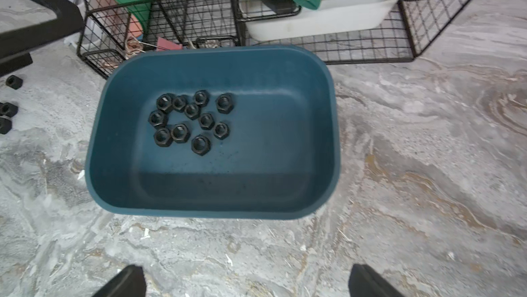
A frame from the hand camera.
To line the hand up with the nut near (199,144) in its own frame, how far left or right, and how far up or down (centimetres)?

To center the nut near (199,144) on the tool axis, the gripper moves 6.4 cm to the left and 3.4 cm down.

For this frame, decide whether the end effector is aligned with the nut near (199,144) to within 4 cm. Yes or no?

no

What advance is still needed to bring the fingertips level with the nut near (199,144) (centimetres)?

The forward distance from the fingertips along the gripper's pointing direction to the nut near (199,144) is 19.2 cm.

